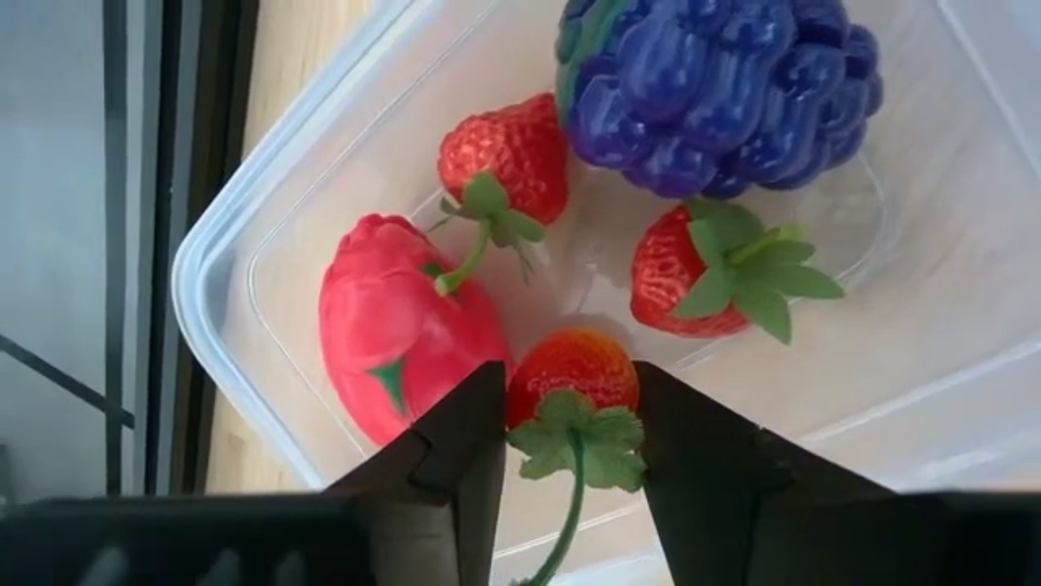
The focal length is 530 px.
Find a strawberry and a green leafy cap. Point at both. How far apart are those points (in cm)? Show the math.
Strawberry: at (721, 271), depth ≈ 10.7 cm
Green leafy cap: at (757, 275), depth ≈ 10.8 cm
Gap in the image plane ≈ 0.8 cm
Depth gap = 10.8 - 10.7 = 0.1 cm
Distance = √(gap in the image plane² + depth gap²) = √(0.8² + 0.1²) = 0.8 cm
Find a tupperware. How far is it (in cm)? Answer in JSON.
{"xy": [898, 391], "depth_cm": 13.3}
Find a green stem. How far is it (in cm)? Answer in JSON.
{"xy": [446, 284], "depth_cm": 12.5}
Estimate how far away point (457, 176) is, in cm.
12.0
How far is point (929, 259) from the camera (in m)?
0.12
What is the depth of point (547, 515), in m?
0.18
